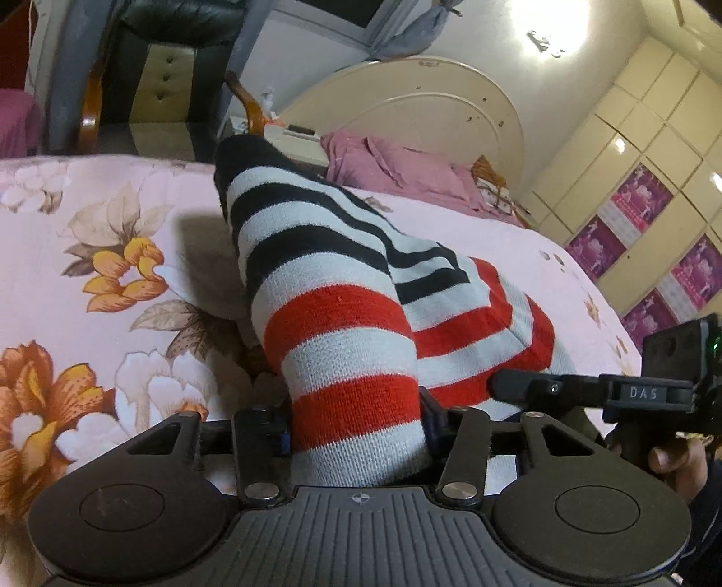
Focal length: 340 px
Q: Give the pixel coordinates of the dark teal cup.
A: I can't answer that: there isn't a dark teal cup in the photo.
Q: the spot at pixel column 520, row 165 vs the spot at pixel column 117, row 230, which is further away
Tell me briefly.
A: The spot at pixel column 520, row 165, I'd say.
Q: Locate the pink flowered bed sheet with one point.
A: column 90, row 271
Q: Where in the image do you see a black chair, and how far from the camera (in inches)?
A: column 171, row 67, 29 inches
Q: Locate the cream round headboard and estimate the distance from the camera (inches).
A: column 406, row 113, 62 inches
